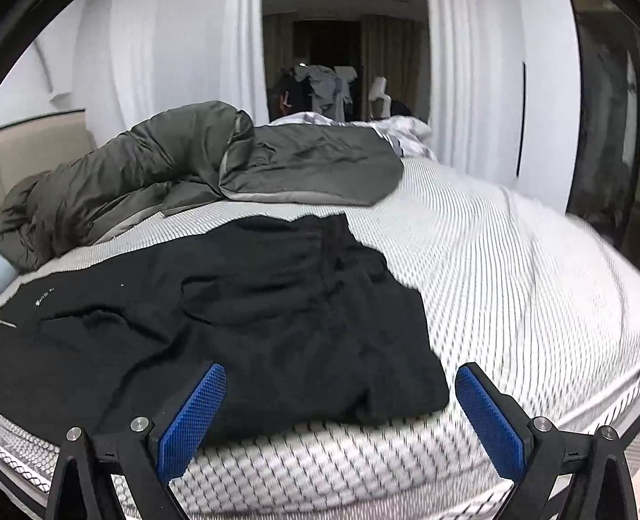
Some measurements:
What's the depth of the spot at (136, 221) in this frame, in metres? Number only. 0.730
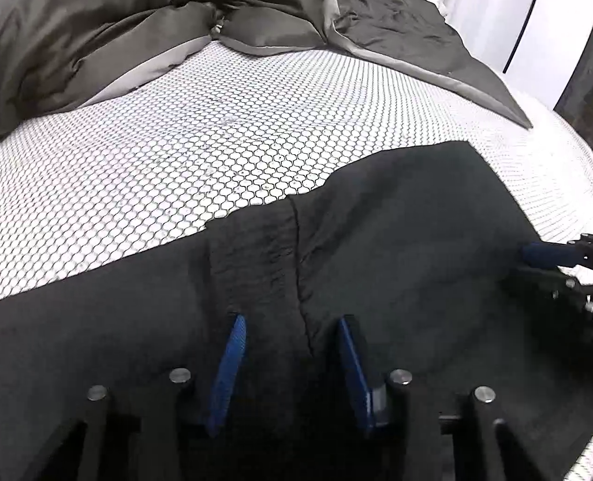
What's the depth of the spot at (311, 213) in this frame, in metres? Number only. 0.177
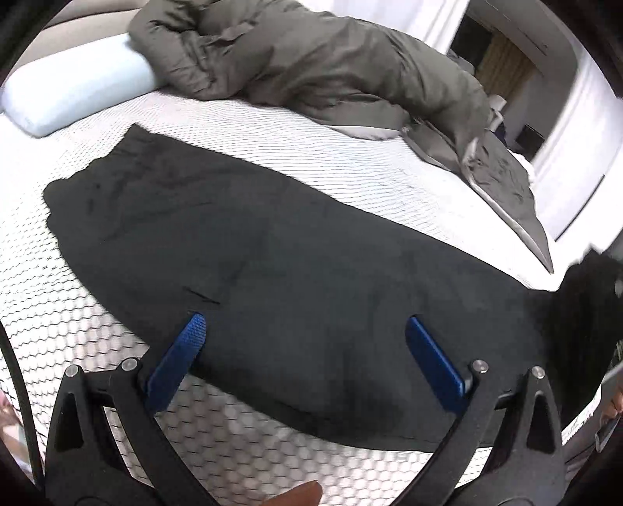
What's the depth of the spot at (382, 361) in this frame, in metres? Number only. 0.162
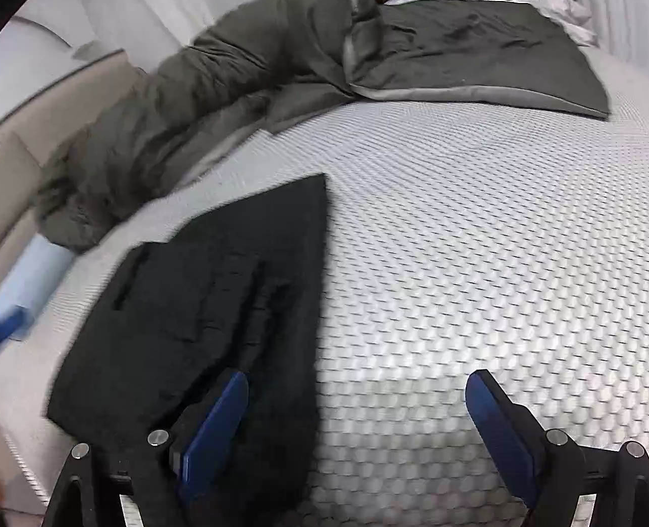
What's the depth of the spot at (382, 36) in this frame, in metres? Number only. 0.526
